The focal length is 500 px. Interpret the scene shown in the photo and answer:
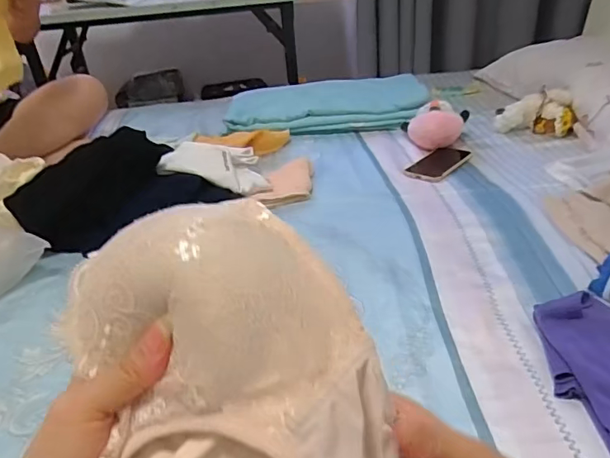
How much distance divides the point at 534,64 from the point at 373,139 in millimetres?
498

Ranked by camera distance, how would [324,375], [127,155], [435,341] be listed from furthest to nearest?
[127,155]
[435,341]
[324,375]

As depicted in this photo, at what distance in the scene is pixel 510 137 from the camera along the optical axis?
1052 mm

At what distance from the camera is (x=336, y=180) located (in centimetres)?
95.0

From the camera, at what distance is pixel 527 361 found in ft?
1.797

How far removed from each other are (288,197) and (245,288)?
652 mm

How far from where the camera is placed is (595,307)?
56.4 centimetres

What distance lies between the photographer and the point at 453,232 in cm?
77.2

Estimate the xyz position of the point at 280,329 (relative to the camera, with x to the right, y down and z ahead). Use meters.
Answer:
(-0.011, 0.046, 0.229)

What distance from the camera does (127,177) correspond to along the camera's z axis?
0.892m

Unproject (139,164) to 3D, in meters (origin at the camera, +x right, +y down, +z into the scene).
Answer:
(-0.296, -0.116, 0.901)

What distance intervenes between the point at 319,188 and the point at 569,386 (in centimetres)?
54.1

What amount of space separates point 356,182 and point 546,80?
57.6 centimetres

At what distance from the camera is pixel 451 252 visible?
0.730m

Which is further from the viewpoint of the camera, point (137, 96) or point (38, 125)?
point (137, 96)

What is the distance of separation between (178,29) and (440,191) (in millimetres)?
1861

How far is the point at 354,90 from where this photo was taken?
1.218 metres

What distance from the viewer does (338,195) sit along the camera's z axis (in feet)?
2.966

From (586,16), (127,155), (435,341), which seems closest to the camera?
(435,341)

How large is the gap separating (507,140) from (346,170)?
1.167ft

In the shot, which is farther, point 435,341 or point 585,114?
point 585,114

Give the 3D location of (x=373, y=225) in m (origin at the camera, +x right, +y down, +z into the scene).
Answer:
(0.112, -0.006, 0.812)

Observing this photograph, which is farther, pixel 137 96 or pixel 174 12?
pixel 137 96
